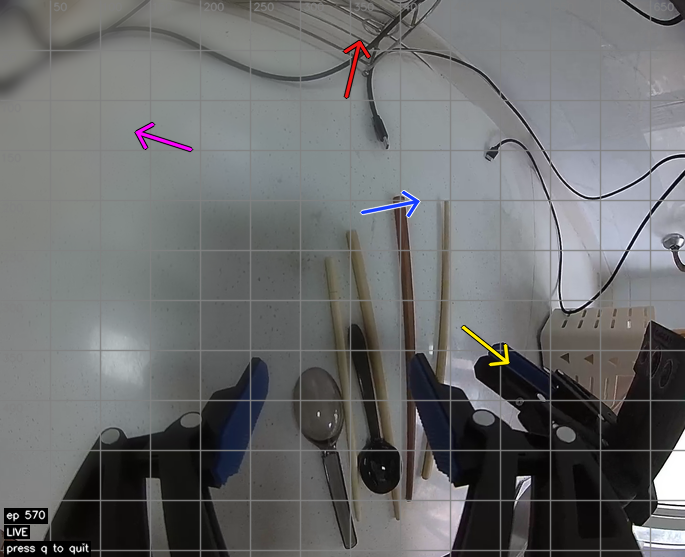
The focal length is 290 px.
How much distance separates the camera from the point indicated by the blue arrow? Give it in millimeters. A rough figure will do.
223 mm
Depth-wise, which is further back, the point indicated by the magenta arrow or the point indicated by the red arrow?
The point indicated by the red arrow
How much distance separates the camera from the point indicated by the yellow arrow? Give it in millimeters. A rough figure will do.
179 mm
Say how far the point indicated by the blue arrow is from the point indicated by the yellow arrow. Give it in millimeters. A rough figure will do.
140 mm
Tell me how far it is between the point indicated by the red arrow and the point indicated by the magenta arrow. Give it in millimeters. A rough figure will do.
207 mm
